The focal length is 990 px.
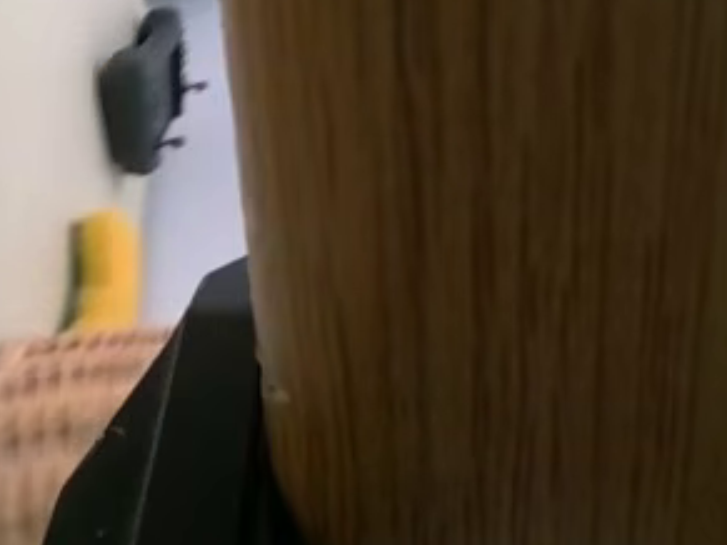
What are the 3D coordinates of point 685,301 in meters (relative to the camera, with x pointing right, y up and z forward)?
(0.018, -0.002, 0.056)

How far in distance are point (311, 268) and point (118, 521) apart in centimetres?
2.0

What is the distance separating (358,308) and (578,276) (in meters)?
0.01

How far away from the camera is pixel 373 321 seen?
5.7cm

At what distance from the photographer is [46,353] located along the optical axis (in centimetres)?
39.1

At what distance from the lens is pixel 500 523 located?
0.207 ft

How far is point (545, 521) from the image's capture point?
63 mm

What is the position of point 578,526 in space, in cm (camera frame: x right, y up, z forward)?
(1.3, -1.6, 6.3)

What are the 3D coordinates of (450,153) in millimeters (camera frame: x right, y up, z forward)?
(5, 6, 53)

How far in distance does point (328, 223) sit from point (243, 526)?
19 mm

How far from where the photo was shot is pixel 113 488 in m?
0.06

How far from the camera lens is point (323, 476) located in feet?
0.21

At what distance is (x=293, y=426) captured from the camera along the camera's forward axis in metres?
0.06

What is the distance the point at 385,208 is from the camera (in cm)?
5.4

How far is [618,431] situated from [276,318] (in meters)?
0.02

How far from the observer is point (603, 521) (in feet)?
0.21
